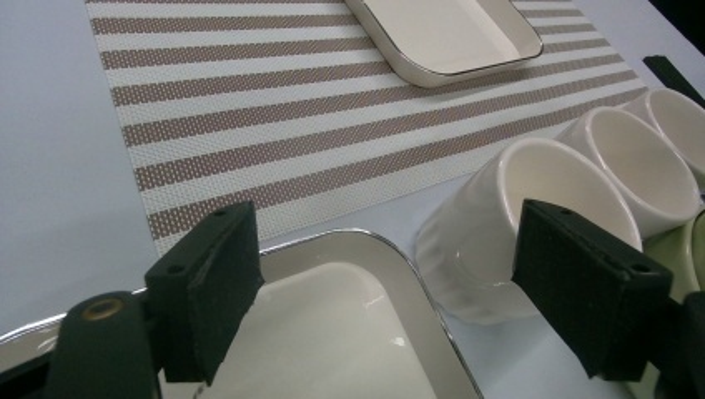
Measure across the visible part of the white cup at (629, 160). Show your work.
Physical span ≈ 6.0 cm
Edge pixels: (589, 113), (684, 223)
Span in the image = √((684 - 589)² + (223 - 113)²) = 145 px
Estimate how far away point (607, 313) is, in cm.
6.8
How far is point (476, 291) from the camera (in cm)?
14.4
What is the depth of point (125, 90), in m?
0.168
